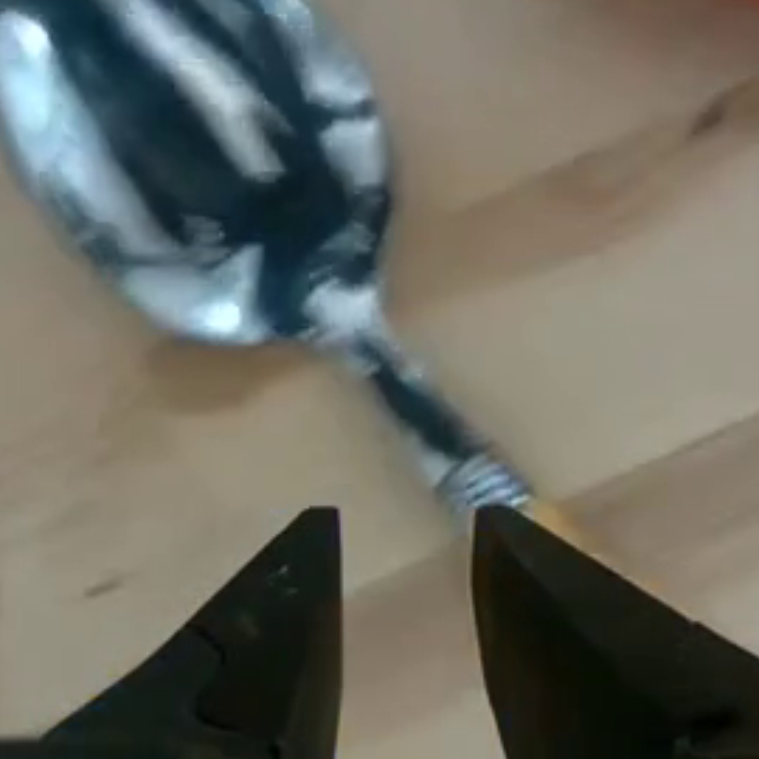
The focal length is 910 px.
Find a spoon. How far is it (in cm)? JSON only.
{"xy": [175, 85], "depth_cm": 11.9}
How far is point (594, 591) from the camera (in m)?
0.079
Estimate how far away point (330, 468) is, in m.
0.144
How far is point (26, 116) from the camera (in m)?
0.119
